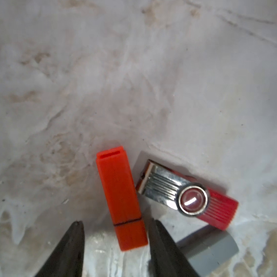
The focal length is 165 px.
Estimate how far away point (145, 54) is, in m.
0.086
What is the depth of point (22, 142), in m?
0.091
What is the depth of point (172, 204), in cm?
8.7
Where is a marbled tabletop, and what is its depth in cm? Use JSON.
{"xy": [37, 84], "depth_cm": 8.7}
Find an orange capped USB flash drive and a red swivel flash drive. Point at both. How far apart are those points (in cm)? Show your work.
Orange capped USB flash drive: pixel (120, 199), depth ≈ 8.7 cm
Red swivel flash drive: pixel (185, 196), depth ≈ 8.7 cm
Offset in the image plane ≈ 3.4 cm
Depth offset = 8.7 − 8.7 = 0.0 cm
Total distance = √(offset in the image plane² + depth offset²) = √(3.4² + 0.0²) = 3.4 cm
